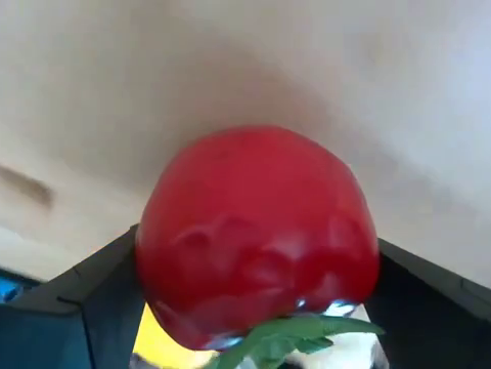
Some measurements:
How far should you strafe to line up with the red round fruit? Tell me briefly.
Estimate: 0.4 centimeters left.

